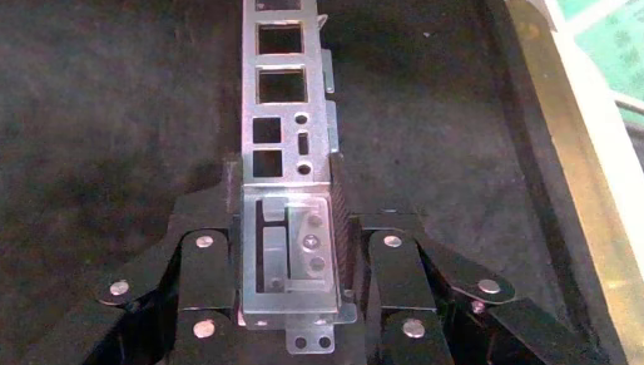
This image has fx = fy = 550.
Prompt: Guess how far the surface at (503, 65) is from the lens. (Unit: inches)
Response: 13.2 inches

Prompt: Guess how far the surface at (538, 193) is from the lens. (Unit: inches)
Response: 11.9 inches

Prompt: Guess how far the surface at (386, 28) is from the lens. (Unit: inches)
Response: 11.0 inches

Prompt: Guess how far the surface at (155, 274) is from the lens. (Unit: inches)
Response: 4.3 inches

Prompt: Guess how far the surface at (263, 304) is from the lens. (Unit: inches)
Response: 5.9 inches

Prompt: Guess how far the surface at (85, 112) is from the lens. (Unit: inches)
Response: 6.3 inches

